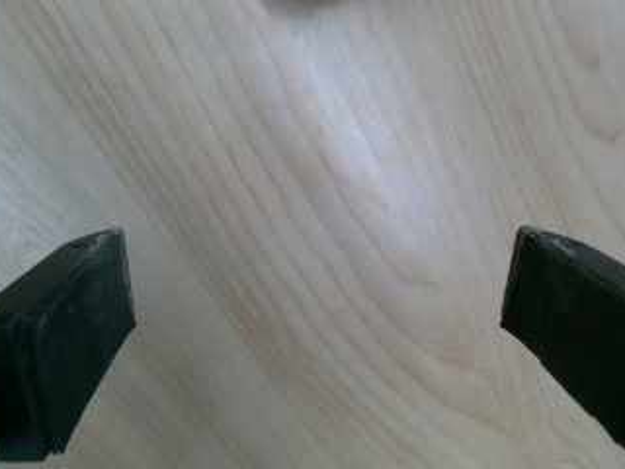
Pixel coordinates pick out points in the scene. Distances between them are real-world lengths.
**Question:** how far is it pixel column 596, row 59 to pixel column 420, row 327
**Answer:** 0.127m

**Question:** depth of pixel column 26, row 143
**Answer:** 0.140m

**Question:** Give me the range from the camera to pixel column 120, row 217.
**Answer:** 0.152m

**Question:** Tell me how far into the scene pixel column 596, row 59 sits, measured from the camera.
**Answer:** 0.168m

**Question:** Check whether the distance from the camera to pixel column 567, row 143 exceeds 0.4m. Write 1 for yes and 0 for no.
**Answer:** 0

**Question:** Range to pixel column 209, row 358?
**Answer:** 0.174m

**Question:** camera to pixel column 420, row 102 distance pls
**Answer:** 0.160m

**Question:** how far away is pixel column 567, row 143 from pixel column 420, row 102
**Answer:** 0.066m

